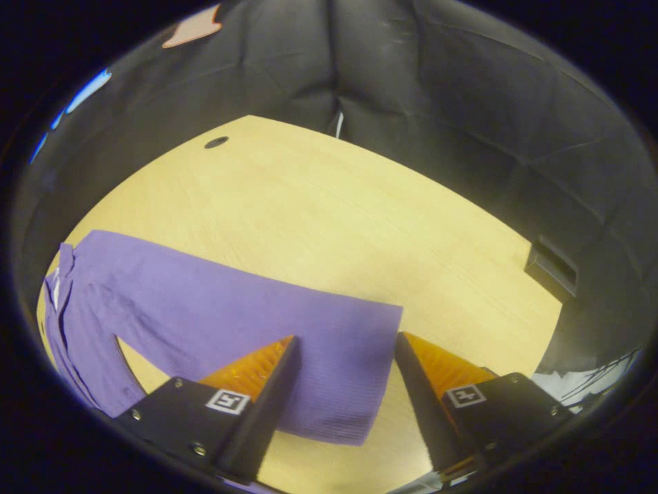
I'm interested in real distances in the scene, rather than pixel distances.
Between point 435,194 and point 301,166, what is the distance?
173 millimetres

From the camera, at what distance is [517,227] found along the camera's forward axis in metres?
0.387

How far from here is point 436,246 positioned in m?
0.189

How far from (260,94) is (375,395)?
66.6 centimetres

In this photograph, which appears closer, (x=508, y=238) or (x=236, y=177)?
(x=508, y=238)

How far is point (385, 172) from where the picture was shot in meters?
0.257

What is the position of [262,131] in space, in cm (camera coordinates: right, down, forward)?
(-13.1, -25.3, 35.8)

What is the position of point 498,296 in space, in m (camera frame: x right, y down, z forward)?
(0.155, 0.051, 0.154)

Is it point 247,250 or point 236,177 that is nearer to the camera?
point 247,250

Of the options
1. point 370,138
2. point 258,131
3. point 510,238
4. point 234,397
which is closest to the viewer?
point 234,397

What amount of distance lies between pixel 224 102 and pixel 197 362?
1.986 feet

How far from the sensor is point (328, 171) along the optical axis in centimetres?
26.0

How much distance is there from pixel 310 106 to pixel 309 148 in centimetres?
32.6

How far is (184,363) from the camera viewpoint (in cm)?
12.5

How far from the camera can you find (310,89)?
1.443 ft

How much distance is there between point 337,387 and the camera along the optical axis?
120mm

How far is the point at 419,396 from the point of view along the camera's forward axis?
0.076 metres

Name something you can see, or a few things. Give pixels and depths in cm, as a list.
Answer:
- ribbed cuff (356,370): 12.6 cm
